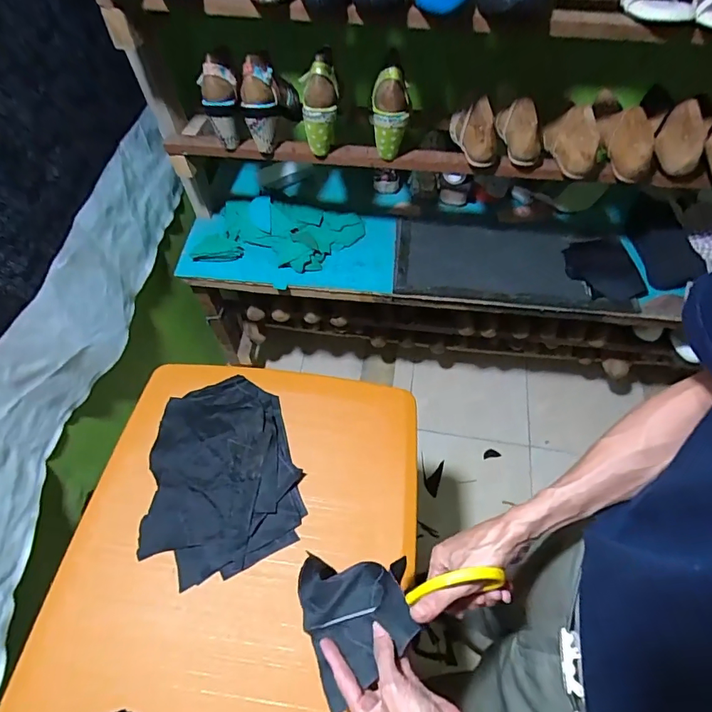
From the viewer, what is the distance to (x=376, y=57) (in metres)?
0.852

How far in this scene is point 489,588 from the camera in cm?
46.1

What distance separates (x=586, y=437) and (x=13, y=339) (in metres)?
1.577

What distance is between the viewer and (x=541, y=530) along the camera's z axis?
45.1 cm

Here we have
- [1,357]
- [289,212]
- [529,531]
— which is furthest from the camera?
[289,212]

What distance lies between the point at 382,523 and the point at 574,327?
826 millimetres

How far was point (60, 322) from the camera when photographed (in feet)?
2.442

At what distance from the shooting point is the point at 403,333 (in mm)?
1376

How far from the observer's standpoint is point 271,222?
3.481ft

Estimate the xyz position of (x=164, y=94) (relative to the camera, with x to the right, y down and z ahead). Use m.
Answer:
(-0.378, -0.515, 0.868)

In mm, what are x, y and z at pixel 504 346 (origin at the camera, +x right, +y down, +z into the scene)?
(481, -29, 1421)

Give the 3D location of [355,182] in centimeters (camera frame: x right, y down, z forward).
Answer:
(-0.1, -46.3, 117.1)

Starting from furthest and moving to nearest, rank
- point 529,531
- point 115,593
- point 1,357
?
1. point 1,357
2. point 115,593
3. point 529,531

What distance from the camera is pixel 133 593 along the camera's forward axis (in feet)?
1.946

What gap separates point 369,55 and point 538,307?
0.629 meters

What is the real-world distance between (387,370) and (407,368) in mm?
112

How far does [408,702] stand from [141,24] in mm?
974

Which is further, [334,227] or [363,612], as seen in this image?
[334,227]

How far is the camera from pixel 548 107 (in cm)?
101.2

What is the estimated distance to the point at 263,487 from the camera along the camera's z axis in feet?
2.139

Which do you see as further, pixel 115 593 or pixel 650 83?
pixel 650 83

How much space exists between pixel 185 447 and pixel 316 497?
0.731ft

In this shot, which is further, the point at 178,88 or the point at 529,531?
the point at 178,88
